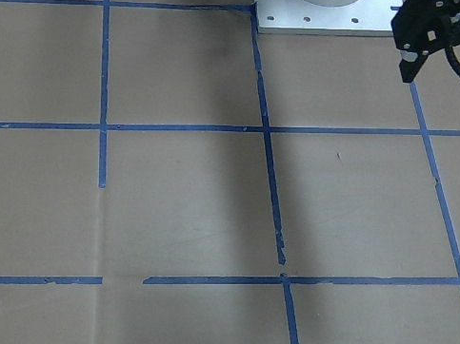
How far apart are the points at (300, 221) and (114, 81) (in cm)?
34.9
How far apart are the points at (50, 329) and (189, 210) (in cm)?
24.3
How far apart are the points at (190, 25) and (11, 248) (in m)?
0.471
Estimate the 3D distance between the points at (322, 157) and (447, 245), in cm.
20.6
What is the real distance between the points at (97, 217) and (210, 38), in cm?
36.6
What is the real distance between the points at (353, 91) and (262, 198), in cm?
25.0
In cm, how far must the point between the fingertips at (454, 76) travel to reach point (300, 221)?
36.8
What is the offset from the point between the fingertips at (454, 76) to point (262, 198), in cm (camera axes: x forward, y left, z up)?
35.1, 10.9, -11.4
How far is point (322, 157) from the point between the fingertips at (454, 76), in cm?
38.8
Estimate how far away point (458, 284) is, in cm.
87.1
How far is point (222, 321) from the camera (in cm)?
83.4
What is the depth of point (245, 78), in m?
1.031
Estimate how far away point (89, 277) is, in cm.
85.6
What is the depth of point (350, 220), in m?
0.910
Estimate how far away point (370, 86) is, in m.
1.037
